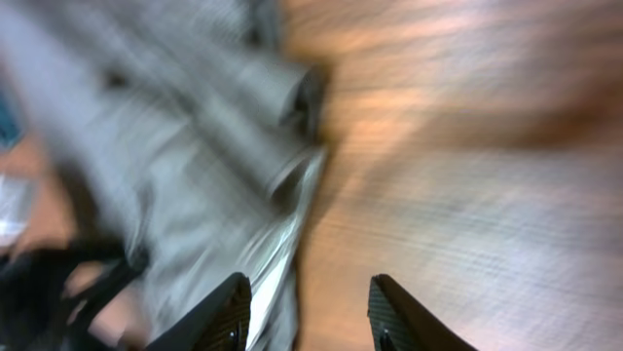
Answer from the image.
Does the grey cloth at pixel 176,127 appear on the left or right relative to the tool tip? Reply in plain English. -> With respect to the fingers, the grey cloth at pixel 176,127 is located on the left.
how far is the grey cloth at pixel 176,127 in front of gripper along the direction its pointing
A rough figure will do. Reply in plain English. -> The forward distance from the fingertips along the tool axis to the grey cloth at pixel 176,127 is 12 centimeters.
